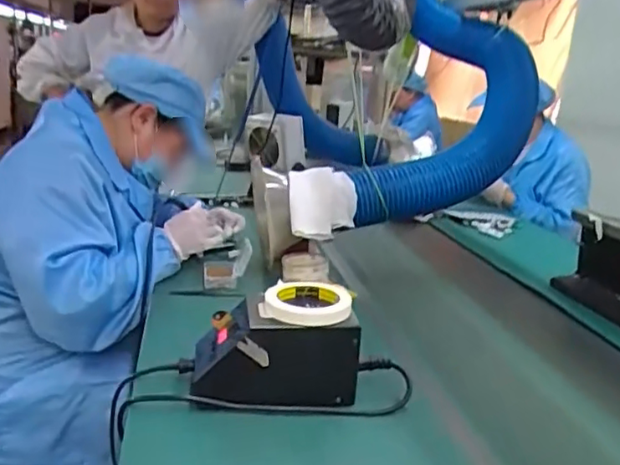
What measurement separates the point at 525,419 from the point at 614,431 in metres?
0.105

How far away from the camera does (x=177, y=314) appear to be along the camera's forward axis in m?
1.047

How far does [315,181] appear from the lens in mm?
1127

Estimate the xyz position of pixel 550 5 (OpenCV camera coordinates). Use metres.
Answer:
(0.556, -0.525, 1.385)

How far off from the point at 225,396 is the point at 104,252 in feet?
1.552

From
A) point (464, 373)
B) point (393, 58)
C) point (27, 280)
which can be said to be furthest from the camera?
point (393, 58)

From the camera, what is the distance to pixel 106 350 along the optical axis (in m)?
1.068

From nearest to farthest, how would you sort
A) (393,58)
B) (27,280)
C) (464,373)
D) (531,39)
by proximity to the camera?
(464,373)
(27,280)
(531,39)
(393,58)

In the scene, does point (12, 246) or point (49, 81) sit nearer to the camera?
point (12, 246)

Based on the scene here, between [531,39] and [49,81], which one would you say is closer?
[531,39]

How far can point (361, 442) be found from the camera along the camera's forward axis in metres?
0.694

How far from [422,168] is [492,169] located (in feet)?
0.600

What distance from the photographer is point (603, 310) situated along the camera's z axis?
1.122 metres

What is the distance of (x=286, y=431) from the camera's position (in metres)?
0.688

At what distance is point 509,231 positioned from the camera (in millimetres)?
1700

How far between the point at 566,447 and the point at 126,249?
0.814 m

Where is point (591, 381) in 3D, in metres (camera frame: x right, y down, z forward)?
(0.527, 0.279, 1.122)

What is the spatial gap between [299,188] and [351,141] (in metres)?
0.887

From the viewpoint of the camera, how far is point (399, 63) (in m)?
2.069

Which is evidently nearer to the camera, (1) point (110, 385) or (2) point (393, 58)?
(1) point (110, 385)

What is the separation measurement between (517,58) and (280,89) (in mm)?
580

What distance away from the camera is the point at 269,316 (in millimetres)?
697

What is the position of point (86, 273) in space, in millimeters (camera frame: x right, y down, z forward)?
(-377, 70, 1013)
